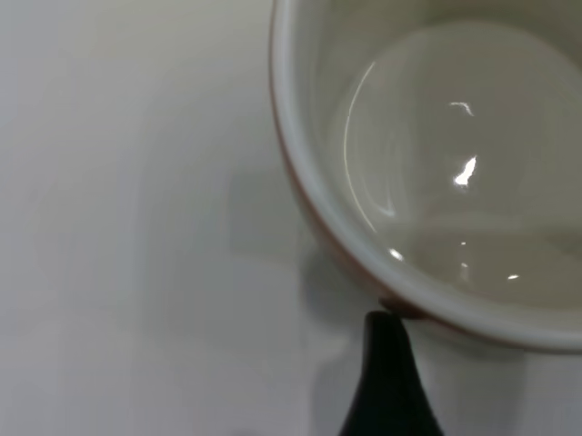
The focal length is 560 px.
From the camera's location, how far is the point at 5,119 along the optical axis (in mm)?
215

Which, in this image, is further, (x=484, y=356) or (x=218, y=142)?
(x=218, y=142)

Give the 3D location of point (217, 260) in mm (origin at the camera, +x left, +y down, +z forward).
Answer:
(28, 13, 196)

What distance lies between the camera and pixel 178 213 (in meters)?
0.200

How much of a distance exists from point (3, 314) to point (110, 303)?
0.141 feet

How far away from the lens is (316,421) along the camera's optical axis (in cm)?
18.5

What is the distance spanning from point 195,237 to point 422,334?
8.5 cm

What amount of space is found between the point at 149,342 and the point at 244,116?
0.285ft

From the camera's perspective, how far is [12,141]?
214 millimetres

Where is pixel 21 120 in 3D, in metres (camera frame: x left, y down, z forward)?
(0.105, -0.040, 0.214)

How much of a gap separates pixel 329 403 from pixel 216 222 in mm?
73

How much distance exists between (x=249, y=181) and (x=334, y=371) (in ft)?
0.233

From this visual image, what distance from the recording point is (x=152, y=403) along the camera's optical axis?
196 millimetres

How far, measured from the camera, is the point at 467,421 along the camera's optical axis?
176 millimetres

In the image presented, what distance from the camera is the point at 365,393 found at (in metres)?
0.093

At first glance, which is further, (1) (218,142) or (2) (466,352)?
(1) (218,142)

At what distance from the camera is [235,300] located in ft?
0.634

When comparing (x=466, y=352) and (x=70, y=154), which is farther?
(x=70, y=154)

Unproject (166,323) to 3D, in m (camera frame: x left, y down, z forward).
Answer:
(0.046, 0.035, 0.198)

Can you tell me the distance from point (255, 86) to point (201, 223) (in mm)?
52

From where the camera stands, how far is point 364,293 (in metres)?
0.185
